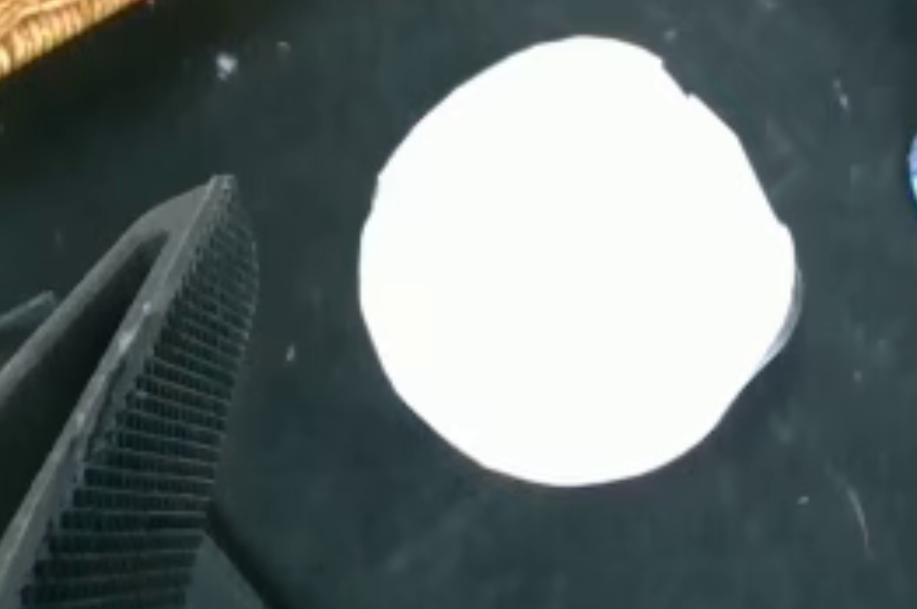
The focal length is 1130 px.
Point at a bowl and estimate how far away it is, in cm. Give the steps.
Position in the image: (579, 257)
Opposite edges: (422, 119), (722, 419)
Apparent span = sqrt((722 - 422)^2 + (419 - 119)^2) = 424 px
Physical span: about 10.2 cm
Depth = focal length * physical span / apparent span = 1130 * 10.2 / 424 = 27.2 cm
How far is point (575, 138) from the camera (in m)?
0.273
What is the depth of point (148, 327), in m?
0.093
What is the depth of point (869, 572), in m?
0.281
